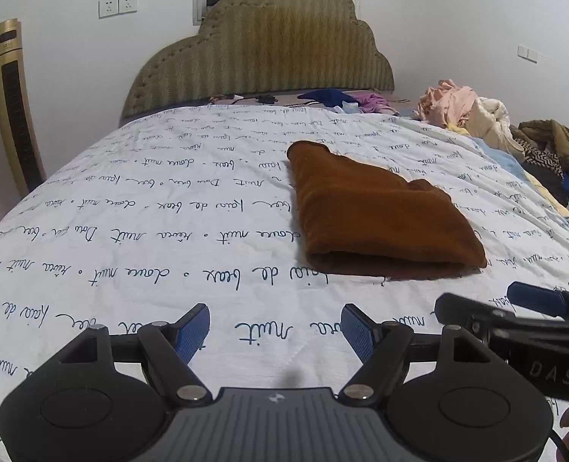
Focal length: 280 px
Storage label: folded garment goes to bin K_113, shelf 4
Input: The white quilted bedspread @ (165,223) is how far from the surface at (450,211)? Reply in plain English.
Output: The direct distance between the surface at (450,211) and the white quilted bedspread @ (165,223) works out to 34.4 centimeters.
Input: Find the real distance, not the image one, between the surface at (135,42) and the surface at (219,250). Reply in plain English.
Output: As the crow flies, the surface at (135,42) to the surface at (219,250) is 118.6 centimeters.
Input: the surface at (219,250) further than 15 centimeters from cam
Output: Yes.
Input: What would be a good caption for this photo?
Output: A robotic gripper hovers above a bed with a brown garment on it.
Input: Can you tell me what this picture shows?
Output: A black two-fingered gripper reaches over a bed with a white, script-patterned cover, where a folded brown cloth lies in front of a curved headboard and other fabrics are piled at the right.
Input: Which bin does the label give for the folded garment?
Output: K_113
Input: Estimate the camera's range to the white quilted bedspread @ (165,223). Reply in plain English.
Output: The white quilted bedspread @ (165,223) lies at roughly 32.5 centimeters from the camera.
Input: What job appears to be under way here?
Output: Handling or folding laundry on a bed.
